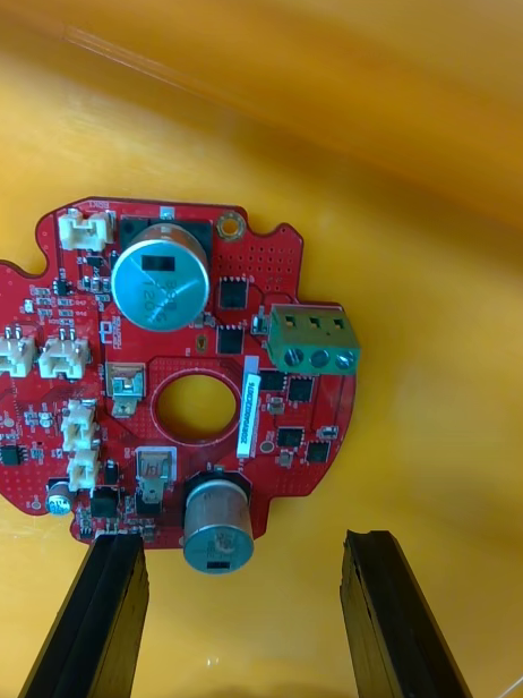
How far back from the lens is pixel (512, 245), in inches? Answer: 4 inches
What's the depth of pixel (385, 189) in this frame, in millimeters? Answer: 91 millimeters
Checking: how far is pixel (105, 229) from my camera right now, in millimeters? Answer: 81 millimeters
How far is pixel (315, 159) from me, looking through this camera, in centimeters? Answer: 9 centimeters
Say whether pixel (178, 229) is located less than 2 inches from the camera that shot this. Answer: no
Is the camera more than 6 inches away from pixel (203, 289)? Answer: no
